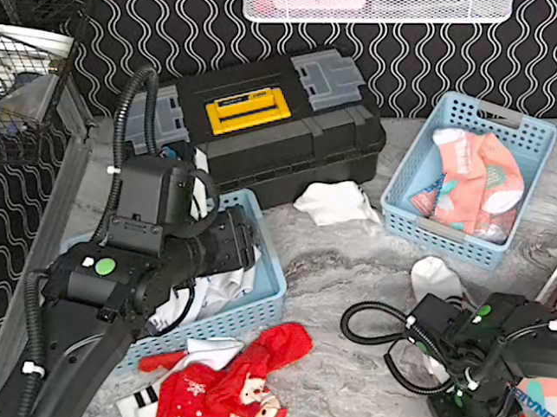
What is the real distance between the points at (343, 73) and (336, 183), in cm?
18.3
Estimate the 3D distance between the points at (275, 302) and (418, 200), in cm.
31.7
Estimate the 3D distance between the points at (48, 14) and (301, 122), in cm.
40.2
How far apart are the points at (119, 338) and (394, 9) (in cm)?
61.1
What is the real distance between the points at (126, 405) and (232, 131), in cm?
41.3
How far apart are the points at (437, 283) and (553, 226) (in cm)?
25.6
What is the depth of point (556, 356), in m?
0.577
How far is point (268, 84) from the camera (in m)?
1.021
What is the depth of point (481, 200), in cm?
103.5
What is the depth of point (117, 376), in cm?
91.7
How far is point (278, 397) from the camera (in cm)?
89.5
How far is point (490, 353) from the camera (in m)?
0.630
